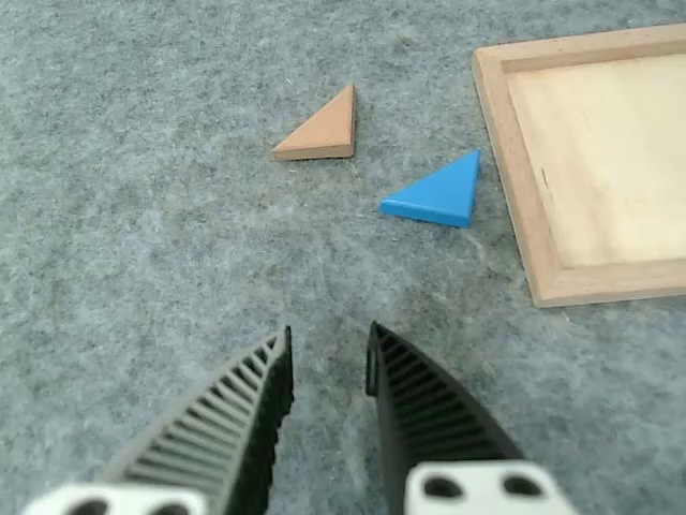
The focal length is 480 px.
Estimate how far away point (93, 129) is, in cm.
23.0
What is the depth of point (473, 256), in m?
0.184
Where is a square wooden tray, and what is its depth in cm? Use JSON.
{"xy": [584, 112], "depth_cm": 20.6}
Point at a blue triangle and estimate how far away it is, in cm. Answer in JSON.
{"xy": [442, 197], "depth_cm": 18.6}
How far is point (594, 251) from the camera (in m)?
0.177
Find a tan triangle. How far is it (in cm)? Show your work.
Pixel: (327, 134)
Edges: (310, 118), (342, 157)
Span in the image = √((342 - 310)² + (157 - 118)²) = 50 px
Real span ≈ 2.2 cm
Depth = focal length × real span / span in the image = 480 × 2.2 / 50 = 21.1 cm
